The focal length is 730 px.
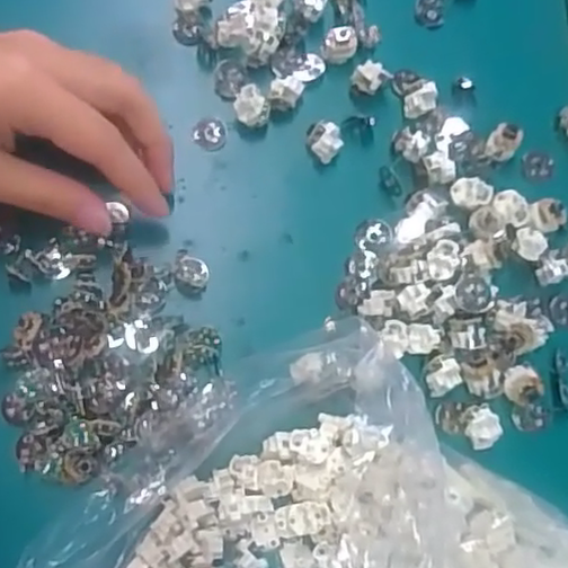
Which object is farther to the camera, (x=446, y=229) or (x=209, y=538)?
(x=446, y=229)

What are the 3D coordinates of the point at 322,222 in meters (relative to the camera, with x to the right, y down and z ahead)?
(0.016, -0.027, 0.340)

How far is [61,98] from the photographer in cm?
26.7

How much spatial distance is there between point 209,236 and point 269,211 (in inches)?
1.19

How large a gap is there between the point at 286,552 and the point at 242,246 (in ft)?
0.433

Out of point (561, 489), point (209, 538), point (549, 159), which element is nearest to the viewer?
point (209, 538)

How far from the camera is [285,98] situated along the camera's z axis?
0.343 m

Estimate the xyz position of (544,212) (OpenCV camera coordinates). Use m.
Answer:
(0.110, -0.030, 0.341)

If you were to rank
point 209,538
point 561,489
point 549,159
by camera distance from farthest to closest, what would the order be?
point 549,159 > point 561,489 > point 209,538

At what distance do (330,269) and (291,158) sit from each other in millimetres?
57

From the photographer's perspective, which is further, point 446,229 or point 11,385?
point 446,229

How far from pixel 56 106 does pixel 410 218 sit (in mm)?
157

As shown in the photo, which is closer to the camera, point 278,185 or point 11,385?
point 11,385

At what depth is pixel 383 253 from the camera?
1.083 ft

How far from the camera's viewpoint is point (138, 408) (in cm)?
29.3

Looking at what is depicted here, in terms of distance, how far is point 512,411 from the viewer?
0.324 metres

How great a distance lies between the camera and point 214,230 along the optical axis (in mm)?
331

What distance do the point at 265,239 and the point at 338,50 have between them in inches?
3.77

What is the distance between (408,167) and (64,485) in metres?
0.206

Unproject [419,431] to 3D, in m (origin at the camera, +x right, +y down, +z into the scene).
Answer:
(0.054, 0.060, 0.306)

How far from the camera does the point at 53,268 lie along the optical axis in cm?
31.0

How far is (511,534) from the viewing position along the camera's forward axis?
0.967ft

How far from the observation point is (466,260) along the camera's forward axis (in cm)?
32.5
